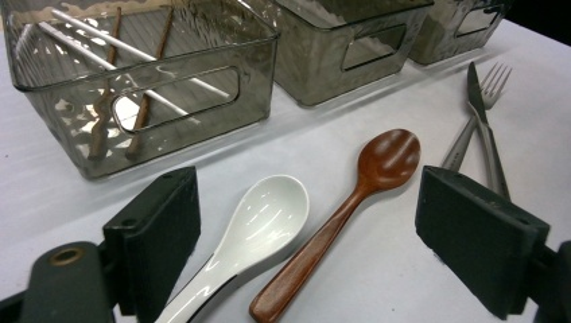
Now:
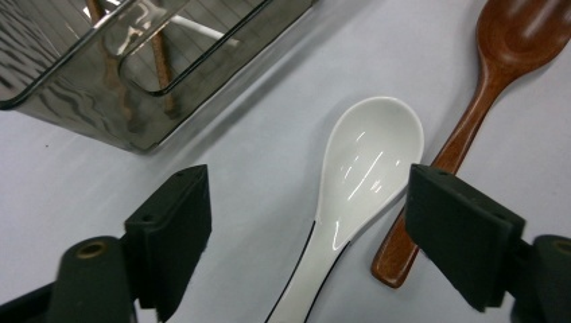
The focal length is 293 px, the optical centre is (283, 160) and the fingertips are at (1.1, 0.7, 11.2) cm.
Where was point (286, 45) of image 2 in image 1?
[233, 138]
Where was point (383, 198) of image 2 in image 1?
[275, 245]
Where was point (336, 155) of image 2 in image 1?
[247, 206]
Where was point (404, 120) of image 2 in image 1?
[299, 191]
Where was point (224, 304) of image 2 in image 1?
out of view
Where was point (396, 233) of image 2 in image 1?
[279, 279]
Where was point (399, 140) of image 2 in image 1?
[294, 204]
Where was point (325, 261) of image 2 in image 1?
[212, 286]
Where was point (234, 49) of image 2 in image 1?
[196, 127]
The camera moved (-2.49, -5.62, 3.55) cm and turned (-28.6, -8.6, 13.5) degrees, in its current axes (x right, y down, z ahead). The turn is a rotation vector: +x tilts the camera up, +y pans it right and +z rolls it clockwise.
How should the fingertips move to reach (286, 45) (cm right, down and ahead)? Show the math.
Match in image 1: (233, 138)
Lens distortion: small
With the camera's turn undone = (233, 138) rotated by (28.6, 8.6, -13.5) degrees = (250, -16)
Parallax in y = -16 − 45 = -61 px
Pixels from centre = -16 − 160 = -176 px
Depth = (focal length × move down − pixels from centre × move ahead) / parallax = (293 × (-5.62) − (-176) × 3.55) / (-61) = (-1646.66 − (-624.8)) / (-61) = -1021.86 / (-61) = 16.8 cm
Right of the camera ≈ 0.1 cm
Down from the camera ≈ -6.7 cm
Offset = (right, down, depth) − fingertips = (0.1, -6.7, 16.8) − (1.1, 0.7, 11.2) = (-1.0, -7.4, 5.6) cm
Between the fingers? no
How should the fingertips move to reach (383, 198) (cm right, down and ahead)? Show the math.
Match in image 1: (275, 245)
Lens distortion: small
With the camera's turn undone = (275, 245) rotated by (28.6, 8.6, -13.5) degrees = (322, 91)
Parallax in y = 91 − 198 = -107 px
Pixels from centre = 91 − 160 = -69 px
Depth = (focal length × move down − pixels from centre × move ahead) / parallax = (293 × (-5.62) − (-69) × 3.55) / (-107) = (-1646.66 − (-244.95)) / (-107) = -1401.71 / (-107) = 13.1 cm
Right of the camera = (x − centre x) × depth / focal length = (383 − 283) × 13.1 / 293 = 4.5 cm
Down from the camera = (y − centre y) × depth / focal length = (198 − 160) × 13.1 / 293 = 1.7 cm
Offset = (right, down, depth) − fingertips = (4.5, 1.7, 13.1) − (1.1, 0.7, 11.2) = (3.4, 1.0, 1.9) cm
Between the fingers? maybe
